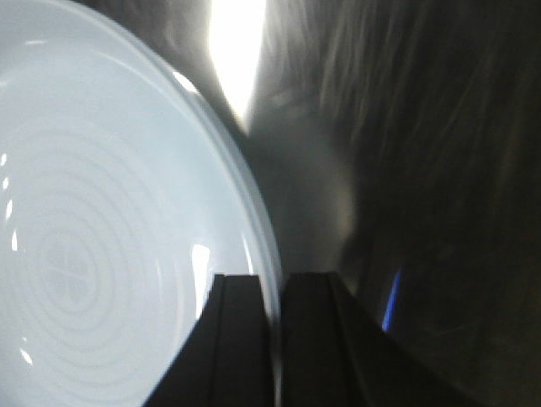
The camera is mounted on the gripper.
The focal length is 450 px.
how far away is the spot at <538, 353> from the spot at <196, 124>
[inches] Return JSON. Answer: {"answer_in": 4.6}
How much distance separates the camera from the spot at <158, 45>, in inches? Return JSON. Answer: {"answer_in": 6.7}
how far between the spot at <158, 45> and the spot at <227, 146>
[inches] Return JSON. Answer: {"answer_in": 2.5}
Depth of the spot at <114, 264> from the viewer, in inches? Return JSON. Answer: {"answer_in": 6.5}
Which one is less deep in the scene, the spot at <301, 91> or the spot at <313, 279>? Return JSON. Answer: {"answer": "spot at <313, 279>"}
